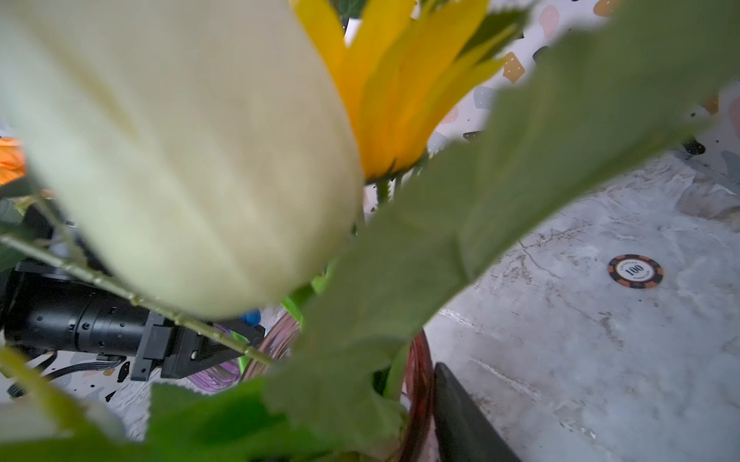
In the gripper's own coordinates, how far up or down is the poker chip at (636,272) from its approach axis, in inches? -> down by 2.7 in
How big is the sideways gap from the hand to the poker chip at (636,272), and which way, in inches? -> right by 11.0 in
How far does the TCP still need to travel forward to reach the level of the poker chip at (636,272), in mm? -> 161 mm
